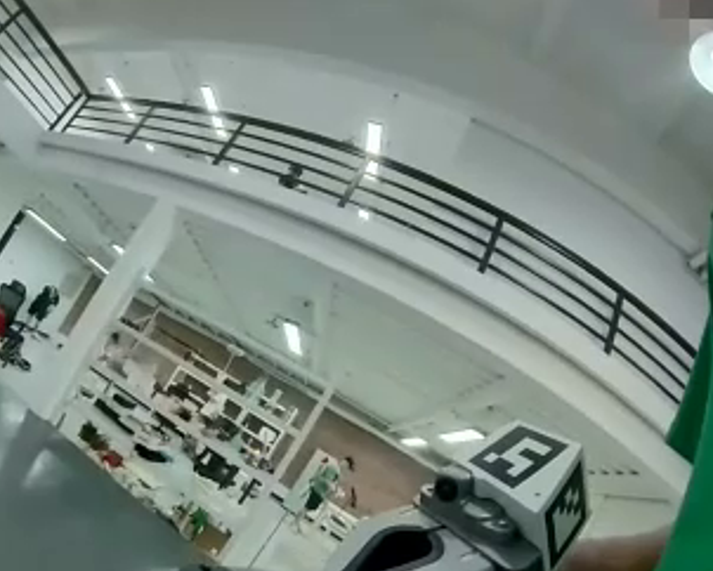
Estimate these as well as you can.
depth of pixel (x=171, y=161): 3.17 m
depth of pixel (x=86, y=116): 3.87 m
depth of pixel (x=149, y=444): 2.30 m
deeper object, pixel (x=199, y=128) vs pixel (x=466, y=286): pixel (x=199, y=128)
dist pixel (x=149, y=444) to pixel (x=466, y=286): 2.74 m
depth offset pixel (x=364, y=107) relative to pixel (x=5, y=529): 5.13 m
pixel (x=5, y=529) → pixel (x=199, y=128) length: 4.28 m
